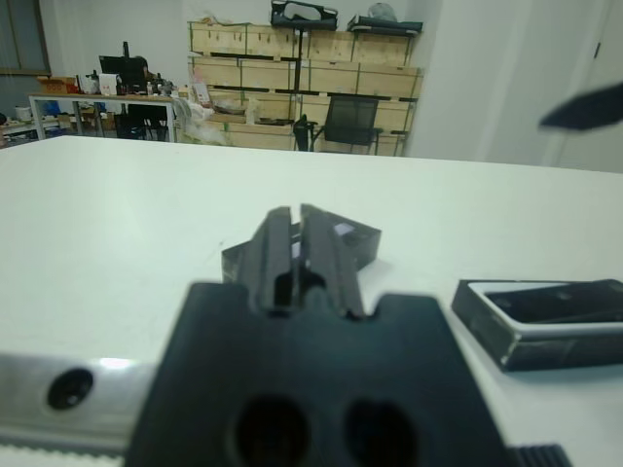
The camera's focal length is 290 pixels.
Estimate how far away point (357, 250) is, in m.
0.21
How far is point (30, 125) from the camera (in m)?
2.94
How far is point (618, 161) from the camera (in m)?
1.77
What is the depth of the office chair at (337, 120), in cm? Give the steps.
Physical size ≈ 33.5 cm
Opposite edges: (337, 141), (339, 97)
Size in pixels = √((339 - 337)² + (141 - 97)²) = 44 px
Depth = focal length × physical size / size in pixels = 290 × 33.5 / 44 = 220.8 cm
